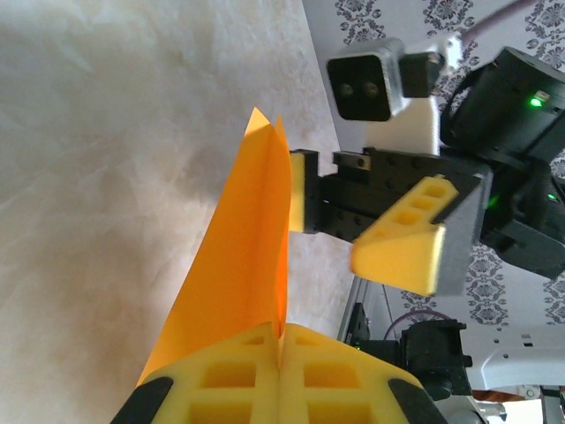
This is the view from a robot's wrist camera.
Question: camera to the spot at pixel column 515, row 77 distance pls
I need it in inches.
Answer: Around 8.3 in.

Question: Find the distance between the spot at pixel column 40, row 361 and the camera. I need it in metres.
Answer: Around 0.137 m.

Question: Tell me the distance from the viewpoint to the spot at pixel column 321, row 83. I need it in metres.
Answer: Around 0.576 m.

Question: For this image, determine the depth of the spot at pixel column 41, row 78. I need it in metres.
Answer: Around 0.154 m.

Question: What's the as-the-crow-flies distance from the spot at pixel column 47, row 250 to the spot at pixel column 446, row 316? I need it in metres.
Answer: Around 0.806 m.

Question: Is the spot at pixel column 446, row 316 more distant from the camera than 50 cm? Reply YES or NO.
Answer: YES.

